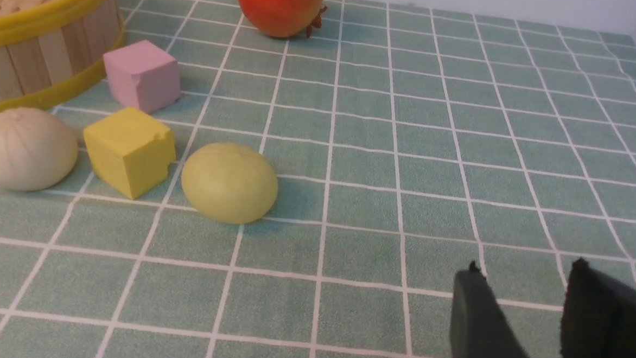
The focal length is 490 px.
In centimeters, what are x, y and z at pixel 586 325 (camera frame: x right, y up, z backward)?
(5.8, -3.2, -10.5)

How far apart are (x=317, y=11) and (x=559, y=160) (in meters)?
0.236

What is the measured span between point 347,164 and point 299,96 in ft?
0.283

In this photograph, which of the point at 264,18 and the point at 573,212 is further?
the point at 264,18

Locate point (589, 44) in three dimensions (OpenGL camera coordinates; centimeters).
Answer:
(29.2, 14.6, -52.8)

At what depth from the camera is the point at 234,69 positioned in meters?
0.412

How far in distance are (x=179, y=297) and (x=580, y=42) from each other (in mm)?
496

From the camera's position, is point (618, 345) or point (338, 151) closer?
point (618, 345)

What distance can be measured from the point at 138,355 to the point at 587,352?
0.622 ft

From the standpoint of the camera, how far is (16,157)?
26.8 cm

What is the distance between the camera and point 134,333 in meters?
0.232

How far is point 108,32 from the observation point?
37.9 cm

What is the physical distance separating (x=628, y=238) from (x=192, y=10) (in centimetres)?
41.4

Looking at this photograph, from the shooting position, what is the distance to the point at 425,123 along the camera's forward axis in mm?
386

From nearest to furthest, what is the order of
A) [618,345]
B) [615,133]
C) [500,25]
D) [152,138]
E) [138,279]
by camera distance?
[618,345] → [138,279] → [152,138] → [615,133] → [500,25]

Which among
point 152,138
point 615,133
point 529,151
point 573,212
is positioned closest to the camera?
point 152,138

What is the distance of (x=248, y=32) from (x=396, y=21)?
158mm

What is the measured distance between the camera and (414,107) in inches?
15.80

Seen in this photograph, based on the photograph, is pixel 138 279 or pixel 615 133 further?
pixel 615 133

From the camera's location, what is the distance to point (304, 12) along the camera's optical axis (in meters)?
0.426

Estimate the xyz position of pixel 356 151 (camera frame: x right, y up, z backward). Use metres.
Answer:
(0.028, 0.020, -0.351)

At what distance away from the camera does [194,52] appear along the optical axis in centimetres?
42.4

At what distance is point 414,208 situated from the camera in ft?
1.030
